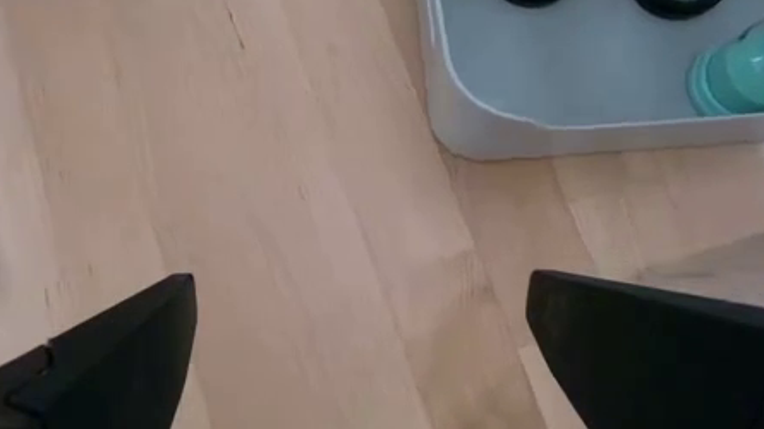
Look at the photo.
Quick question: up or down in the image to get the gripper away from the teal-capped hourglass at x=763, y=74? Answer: down
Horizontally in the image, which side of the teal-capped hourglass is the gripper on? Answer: left
